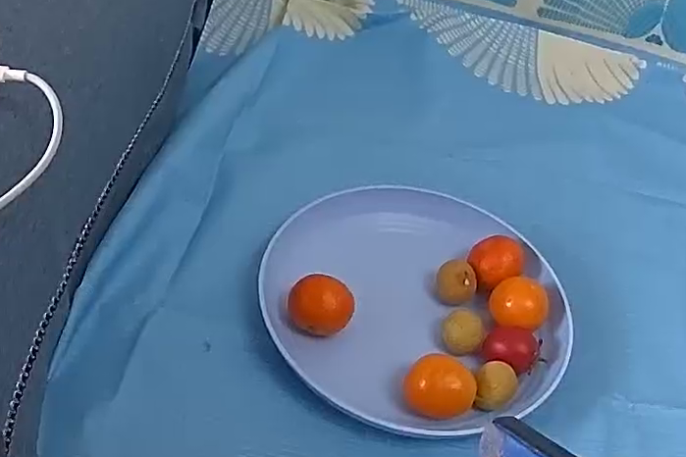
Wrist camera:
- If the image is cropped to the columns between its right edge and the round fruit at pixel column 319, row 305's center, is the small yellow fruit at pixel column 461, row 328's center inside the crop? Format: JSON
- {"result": "yes"}
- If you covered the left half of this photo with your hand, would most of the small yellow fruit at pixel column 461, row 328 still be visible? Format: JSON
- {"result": "yes"}
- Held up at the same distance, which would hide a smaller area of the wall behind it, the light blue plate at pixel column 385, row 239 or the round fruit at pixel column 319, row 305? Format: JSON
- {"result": "the round fruit"}
